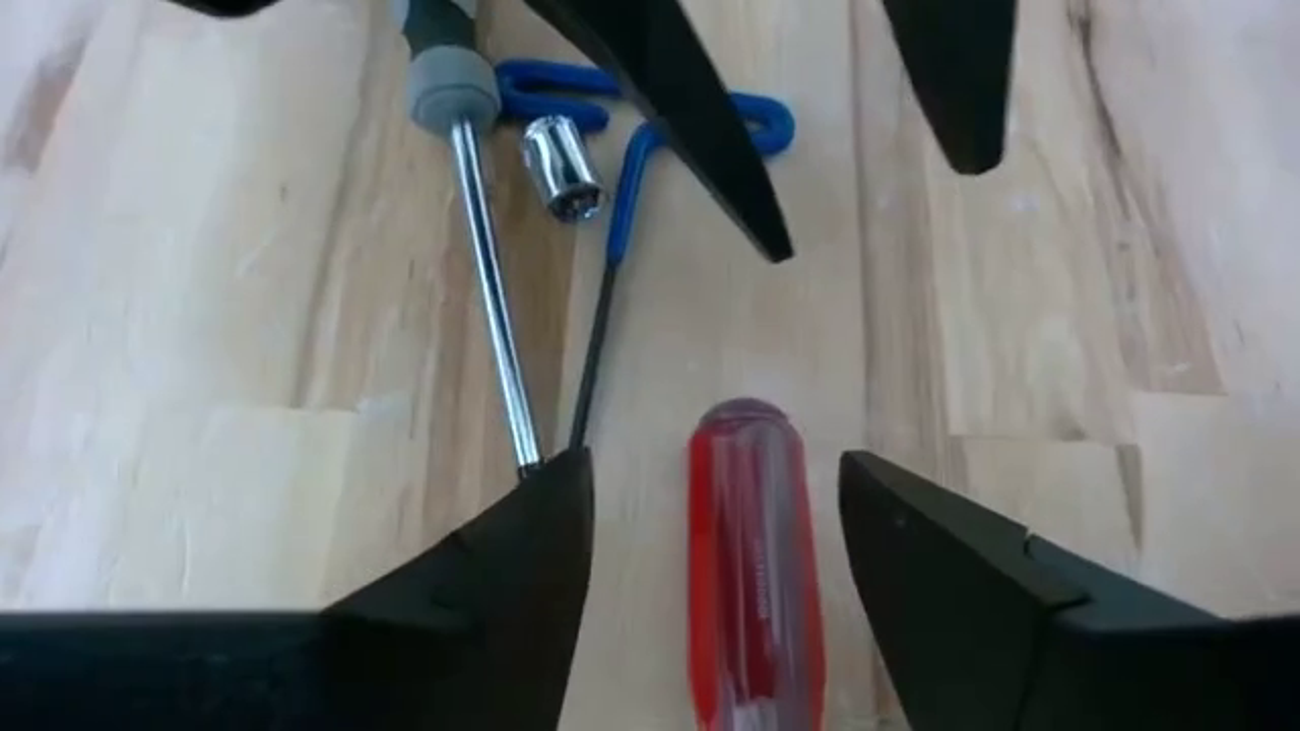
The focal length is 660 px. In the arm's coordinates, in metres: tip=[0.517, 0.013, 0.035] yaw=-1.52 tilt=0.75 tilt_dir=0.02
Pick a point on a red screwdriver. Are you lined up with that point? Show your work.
Red screwdriver: pixel (756, 606)
Going straight down, the gripper lands at: (711, 501)
Gap right in the picture ≈ 0.007 m
Gap up in the picture ≈ -0.018 m
Picture right, in the arm's axes = (cos(yaw), sin(yaw)) = (cos(-1.52), sin(-1.52)) = (0.051, -0.999)
Picture up, in the arm's axes = (-sin(yaw), cos(yaw)) = (0.999, 0.051)
Move = gap right × picture right + gap up × picture up = 0.007 × (0.051, -0.999) + (-0.018) × (0.999, 0.051) = (-0.018, -0.008) m
Goal = tip + move = (0.517, 0.013) + (-0.018, -0.008) = (0.499, 0.005) m
Distance to move = √((-0.018)² + (-0.008)²) = 0.01970 m
Lined up (within 0.02 m)? 0.01970 < 0.02, so yes
